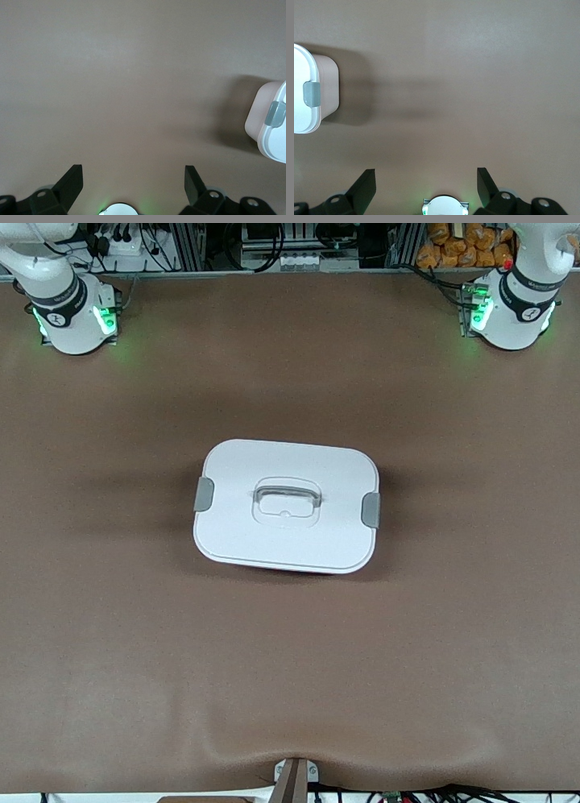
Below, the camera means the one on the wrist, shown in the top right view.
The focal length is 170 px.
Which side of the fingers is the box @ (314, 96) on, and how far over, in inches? 12.0 in to the left
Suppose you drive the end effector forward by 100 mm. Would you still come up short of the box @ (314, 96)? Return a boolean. True
